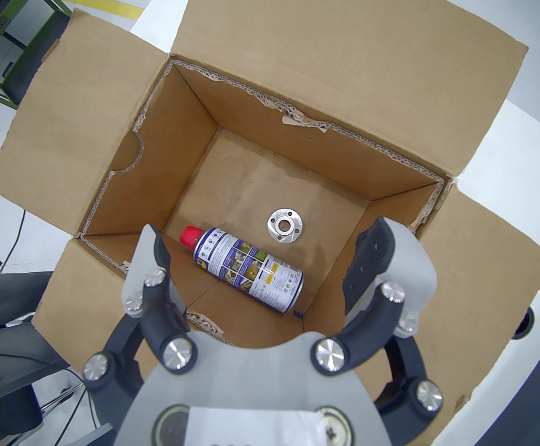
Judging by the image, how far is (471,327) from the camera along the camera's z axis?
0.158 m

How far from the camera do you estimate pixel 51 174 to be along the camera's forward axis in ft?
0.660

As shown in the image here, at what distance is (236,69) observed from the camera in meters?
0.190

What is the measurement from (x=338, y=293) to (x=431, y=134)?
196 millimetres

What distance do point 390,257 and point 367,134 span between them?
134 millimetres

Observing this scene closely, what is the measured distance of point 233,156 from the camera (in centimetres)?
34.9

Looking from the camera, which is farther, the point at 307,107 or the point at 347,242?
the point at 347,242

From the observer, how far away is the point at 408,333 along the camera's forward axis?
0.073 metres

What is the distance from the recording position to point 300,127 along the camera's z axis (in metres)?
0.208

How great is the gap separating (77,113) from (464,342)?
1.444 ft

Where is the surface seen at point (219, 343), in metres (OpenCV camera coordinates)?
(-0.015, 0.040, 0.061)

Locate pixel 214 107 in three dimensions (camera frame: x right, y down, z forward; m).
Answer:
(-0.072, -0.150, 0.275)

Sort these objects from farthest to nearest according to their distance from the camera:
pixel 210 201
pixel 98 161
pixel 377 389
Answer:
pixel 210 201, pixel 98 161, pixel 377 389

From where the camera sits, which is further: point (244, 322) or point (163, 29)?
point (163, 29)

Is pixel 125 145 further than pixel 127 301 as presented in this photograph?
Yes

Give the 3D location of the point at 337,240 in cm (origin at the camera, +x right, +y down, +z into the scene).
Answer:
(11.3, 4.1, 32.0)

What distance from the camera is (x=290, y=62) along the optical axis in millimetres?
176

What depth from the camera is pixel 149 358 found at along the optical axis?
18.3cm

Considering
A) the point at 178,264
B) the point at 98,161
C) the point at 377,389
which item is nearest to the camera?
the point at 377,389

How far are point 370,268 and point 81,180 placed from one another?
11.13 inches

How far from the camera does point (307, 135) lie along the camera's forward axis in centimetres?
21.7

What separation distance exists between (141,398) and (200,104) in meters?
0.316
